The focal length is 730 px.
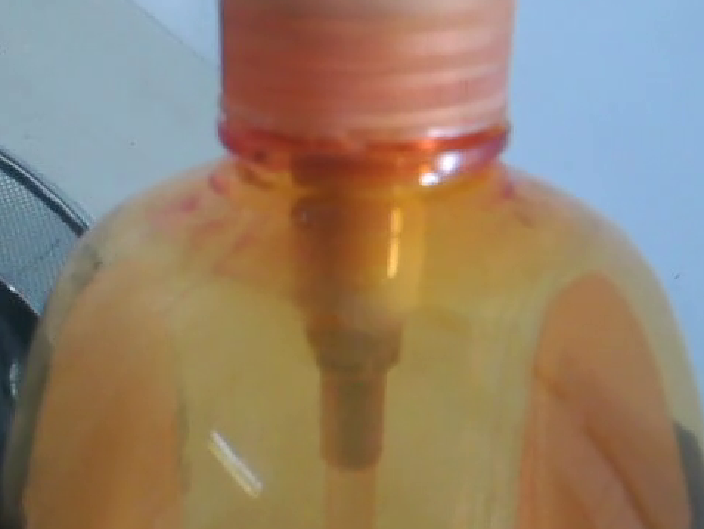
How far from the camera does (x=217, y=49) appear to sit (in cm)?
60.5

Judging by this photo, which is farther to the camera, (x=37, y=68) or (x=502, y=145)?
(x=502, y=145)

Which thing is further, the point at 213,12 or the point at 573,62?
the point at 213,12

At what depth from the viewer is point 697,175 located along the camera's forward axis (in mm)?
489

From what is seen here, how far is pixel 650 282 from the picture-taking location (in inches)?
20.65

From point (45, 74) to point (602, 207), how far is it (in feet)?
1.266

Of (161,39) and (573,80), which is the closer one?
(573,80)

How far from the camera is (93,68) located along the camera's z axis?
0.495m

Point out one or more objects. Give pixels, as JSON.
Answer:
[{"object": "bottle", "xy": [363, 334]}]

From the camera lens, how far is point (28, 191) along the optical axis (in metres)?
0.254

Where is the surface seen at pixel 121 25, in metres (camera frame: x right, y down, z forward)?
(-0.183, -0.189, 0.571)

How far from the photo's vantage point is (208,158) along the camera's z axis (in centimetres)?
48.5

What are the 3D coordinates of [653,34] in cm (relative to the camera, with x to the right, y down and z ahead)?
(19.8, -15.1, 46.9)

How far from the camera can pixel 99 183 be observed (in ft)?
1.307

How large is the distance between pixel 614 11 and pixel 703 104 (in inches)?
3.32

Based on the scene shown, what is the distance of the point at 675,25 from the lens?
0.462 m

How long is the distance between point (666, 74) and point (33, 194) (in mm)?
400

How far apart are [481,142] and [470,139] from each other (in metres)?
0.010
